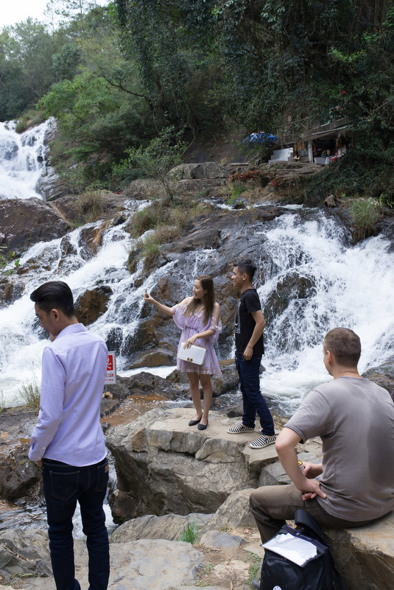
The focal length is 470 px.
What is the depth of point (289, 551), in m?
2.133
